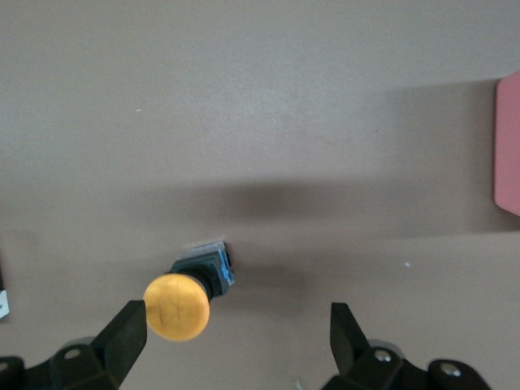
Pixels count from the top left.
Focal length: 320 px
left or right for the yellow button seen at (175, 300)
Left.
